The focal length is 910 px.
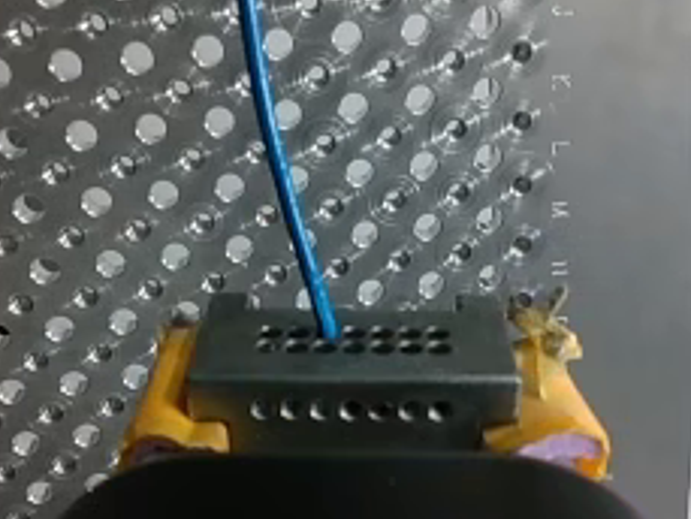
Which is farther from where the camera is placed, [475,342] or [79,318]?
[79,318]

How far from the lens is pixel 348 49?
0.295 meters

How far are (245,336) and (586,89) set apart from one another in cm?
21.0

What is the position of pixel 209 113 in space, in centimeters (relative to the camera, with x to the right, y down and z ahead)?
(-4.4, -4.7, 29.9)

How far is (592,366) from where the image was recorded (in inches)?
13.46

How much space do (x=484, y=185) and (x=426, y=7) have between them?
62 millimetres

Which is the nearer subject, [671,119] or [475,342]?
[475,342]

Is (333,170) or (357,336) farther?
(333,170)

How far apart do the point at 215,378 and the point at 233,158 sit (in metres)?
0.191

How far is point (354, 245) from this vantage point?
1.045 ft

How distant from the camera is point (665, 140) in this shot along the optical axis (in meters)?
0.313

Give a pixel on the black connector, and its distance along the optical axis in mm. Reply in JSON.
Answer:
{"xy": [348, 372], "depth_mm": 121}

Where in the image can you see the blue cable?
[279,146]

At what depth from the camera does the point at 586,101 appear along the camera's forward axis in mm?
306

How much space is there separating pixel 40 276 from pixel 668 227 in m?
0.218

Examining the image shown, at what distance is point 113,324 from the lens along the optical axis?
1.058 feet

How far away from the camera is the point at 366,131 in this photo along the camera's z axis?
0.305 meters

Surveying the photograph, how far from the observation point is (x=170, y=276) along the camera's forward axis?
0.317m

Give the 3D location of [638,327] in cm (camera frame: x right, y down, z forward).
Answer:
(10.9, 2.5, 33.7)
